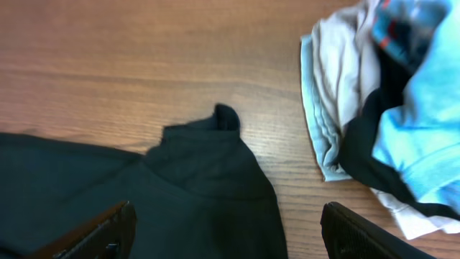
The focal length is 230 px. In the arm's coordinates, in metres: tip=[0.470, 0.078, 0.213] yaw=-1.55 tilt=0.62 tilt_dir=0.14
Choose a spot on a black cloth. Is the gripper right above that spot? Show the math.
Black cloth: at (195, 186)
Going straight down, the gripper lands at: (241, 186)
Error right in the image: about -0.060 m
Error up in the image: about -0.002 m
Image right, in the arm's axes = (cos(yaw), sin(yaw)) = (cos(-1.55), sin(-1.55)) = (0.021, -1.000)
Image up, in the arm's axes = (-sin(yaw), cos(yaw)) = (1.000, 0.021)
Move = error right * image right + error up * image up = -0.060 * (0.021, -1.000) + (-0.002) * (1.000, 0.021) = (-0.003, 0.060) m
Target = tip + move = (0.470, 0.078) + (-0.003, 0.060) = (0.467, 0.138) m
Distance to move = sqrt((-0.003)^2 + 0.060^2) = 0.060 m
Lined up (within 0.02 m)? 0.060 >= 0.02, so no
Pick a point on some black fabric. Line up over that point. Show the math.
Black fabric: at (372, 173)
Going straight down, the gripper lands at: (241, 186)
Error right in the image: about 0.120 m
Error up in the image: about 0.018 m
Image right, in the arm's axes = (cos(yaw), sin(yaw)) = (cos(-1.55), sin(-1.55)) = (0.021, -1.000)
Image up, in the arm's axes = (-sin(yaw), cos(yaw)) = (1.000, 0.021)
Move = error right * image right + error up * image up = 0.120 * (0.021, -1.000) + 0.018 * (1.000, 0.021) = (0.021, -0.120) m
Target = tip + move = (0.470, 0.078) + (0.021, -0.120) = (0.491, -0.042) m
Distance to move = sqrt(0.021^2 + (-0.120)^2) = 0.122 m
Already lined up (within 0.02 m)? 0.122 >= 0.02, so no
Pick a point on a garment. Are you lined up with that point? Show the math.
Garment: at (346, 62)
Going straight down, the gripper lands at: (241, 186)
Error right in the image: about 0.112 m
Error up in the image: about 0.131 m
Image right, in the arm's axes = (cos(yaw), sin(yaw)) = (cos(-1.55), sin(-1.55)) = (0.021, -1.000)
Image up, in the arm's axes = (-sin(yaw), cos(yaw)) = (1.000, 0.021)
Move = error right * image right + error up * image up = 0.112 * (0.021, -1.000) + 0.131 * (1.000, 0.021) = (0.133, -0.109) m
Target = tip + move = (0.470, 0.078) + (0.133, -0.109) = (0.603, -0.031) m
Distance to move = sqrt(0.133^2 + (-0.109)^2) = 0.172 m
Lined up (within 0.02 m)? 0.172 >= 0.02, so no
